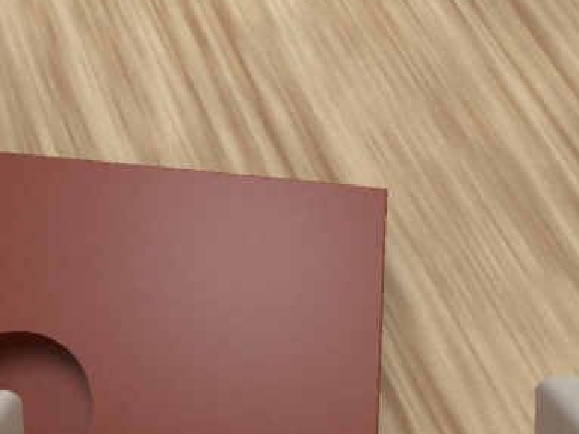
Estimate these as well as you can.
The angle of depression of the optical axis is 67°.
